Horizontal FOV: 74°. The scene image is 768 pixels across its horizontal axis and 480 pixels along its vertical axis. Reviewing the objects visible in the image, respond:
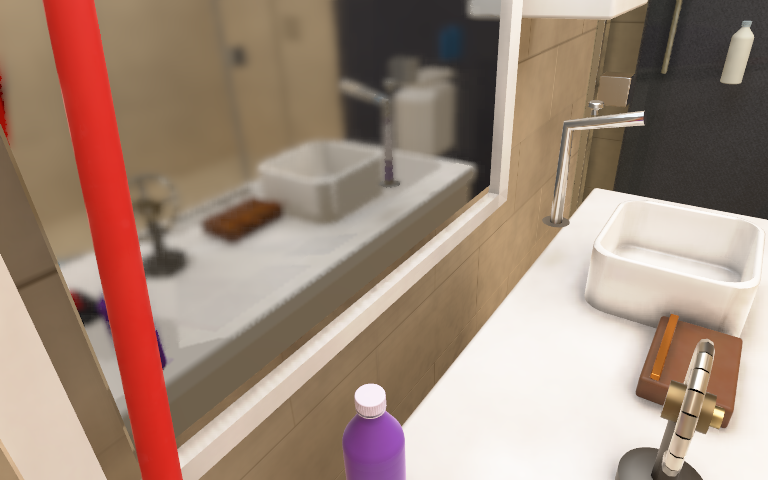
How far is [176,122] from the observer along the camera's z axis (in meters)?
0.535

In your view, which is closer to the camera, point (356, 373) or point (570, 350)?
point (570, 350)

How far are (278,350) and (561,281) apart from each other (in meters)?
0.601

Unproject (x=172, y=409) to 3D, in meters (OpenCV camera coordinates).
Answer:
(-0.260, 0.208, 0.626)

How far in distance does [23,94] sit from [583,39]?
216.2cm

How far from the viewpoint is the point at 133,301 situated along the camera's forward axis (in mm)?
397

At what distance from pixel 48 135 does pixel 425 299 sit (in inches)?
44.90

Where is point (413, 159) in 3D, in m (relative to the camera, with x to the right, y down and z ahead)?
(0.055, -0.151, 0.955)

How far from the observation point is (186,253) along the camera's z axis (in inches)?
23.08

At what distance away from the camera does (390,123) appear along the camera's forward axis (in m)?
0.863

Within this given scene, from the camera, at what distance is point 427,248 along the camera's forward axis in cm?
111.1

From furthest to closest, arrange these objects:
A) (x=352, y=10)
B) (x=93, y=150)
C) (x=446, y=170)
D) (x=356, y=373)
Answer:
(x=356, y=373) > (x=446, y=170) > (x=352, y=10) > (x=93, y=150)

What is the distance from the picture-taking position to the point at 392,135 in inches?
34.53

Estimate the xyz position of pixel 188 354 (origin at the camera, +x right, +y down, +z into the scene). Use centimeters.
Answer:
(-24.0, 14.1, 62.5)

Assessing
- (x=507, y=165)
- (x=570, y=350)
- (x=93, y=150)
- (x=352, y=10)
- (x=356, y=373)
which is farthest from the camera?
(x=507, y=165)

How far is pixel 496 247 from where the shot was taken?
1865mm

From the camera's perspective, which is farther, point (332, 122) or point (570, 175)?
point (570, 175)

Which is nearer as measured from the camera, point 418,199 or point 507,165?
point 418,199

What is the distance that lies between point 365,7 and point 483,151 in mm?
560

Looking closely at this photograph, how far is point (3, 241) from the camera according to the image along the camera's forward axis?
0.550 metres

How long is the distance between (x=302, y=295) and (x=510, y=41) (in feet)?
2.553

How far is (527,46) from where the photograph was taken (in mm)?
1635

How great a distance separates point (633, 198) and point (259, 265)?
43.31 inches
